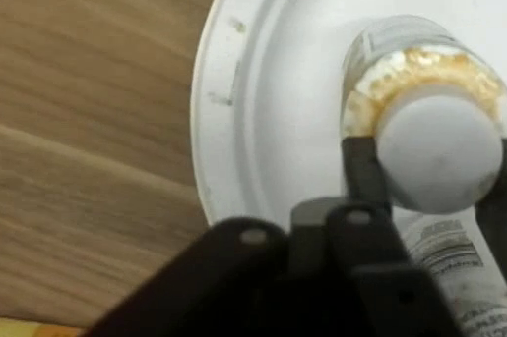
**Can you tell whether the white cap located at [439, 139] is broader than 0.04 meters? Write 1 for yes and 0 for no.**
0

